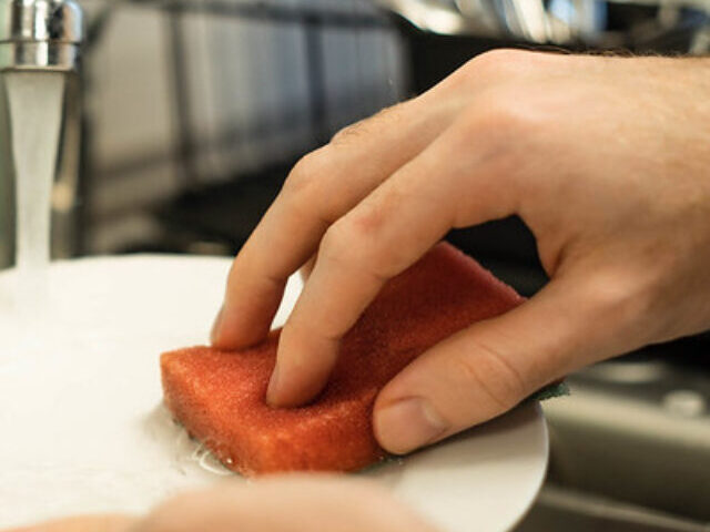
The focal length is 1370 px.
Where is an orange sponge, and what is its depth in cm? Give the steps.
Position in the image: (354, 377)
Opposite edges: (201, 440), (504, 284)
Apparent size = sqrt((504 - 201)**2 + (440 - 284)**2) = 341 px
Actual size ~ 8.8 cm
Distance = focal length * actual size / apparent size = 1370 * 8.8 / 341 = 35.4 cm
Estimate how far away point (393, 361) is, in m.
0.352
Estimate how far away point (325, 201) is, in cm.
34.9
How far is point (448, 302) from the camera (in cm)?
36.2
